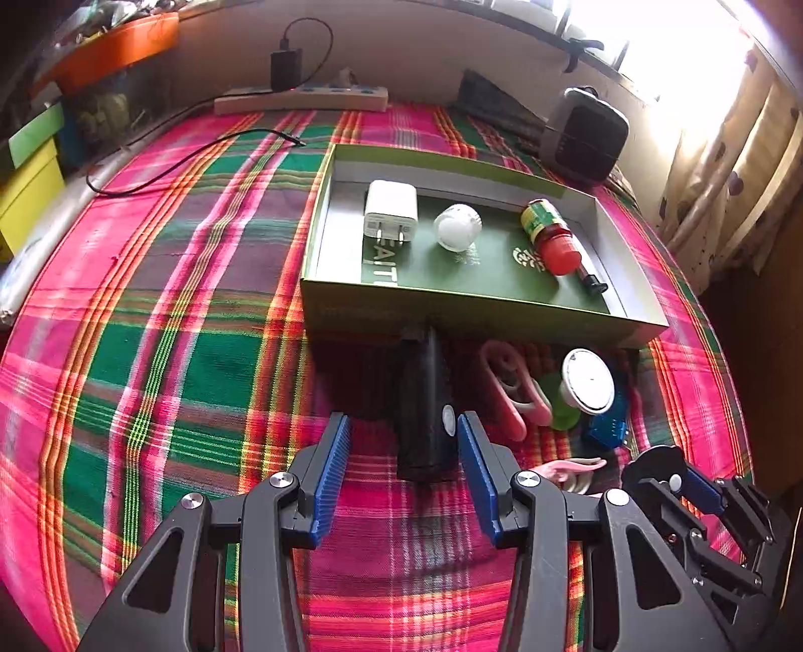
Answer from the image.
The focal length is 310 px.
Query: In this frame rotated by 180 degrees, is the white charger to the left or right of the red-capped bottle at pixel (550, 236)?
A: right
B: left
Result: A
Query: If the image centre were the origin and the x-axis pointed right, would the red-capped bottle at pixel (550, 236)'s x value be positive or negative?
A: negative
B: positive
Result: B
